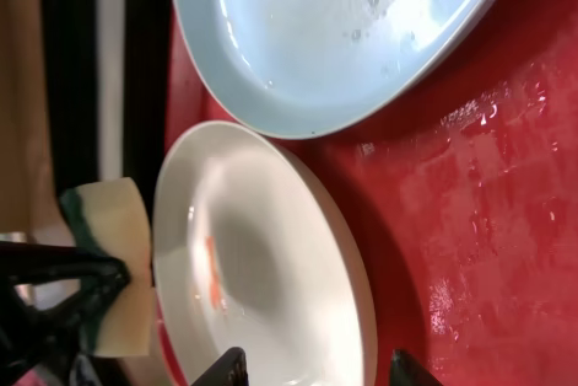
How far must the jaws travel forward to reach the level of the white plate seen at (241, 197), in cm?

12.8 cm along the approach axis.

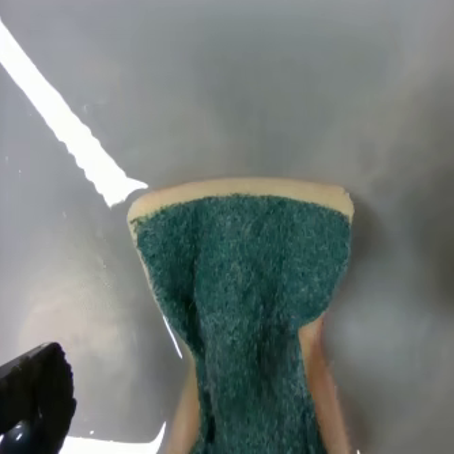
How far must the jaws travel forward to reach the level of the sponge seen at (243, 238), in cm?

1.9 cm along the approach axis.

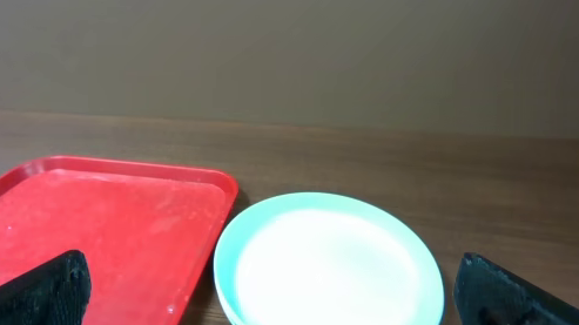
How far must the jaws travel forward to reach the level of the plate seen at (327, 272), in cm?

17.5 cm along the approach axis.

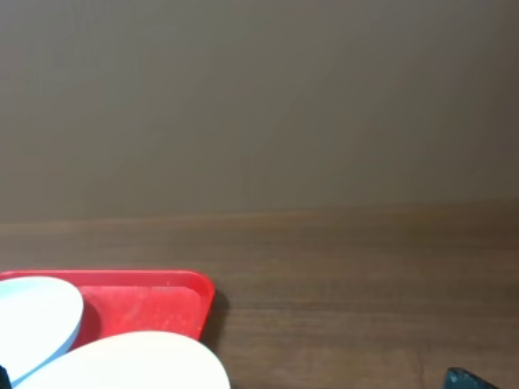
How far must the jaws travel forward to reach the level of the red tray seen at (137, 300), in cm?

30.7 cm along the approach axis.

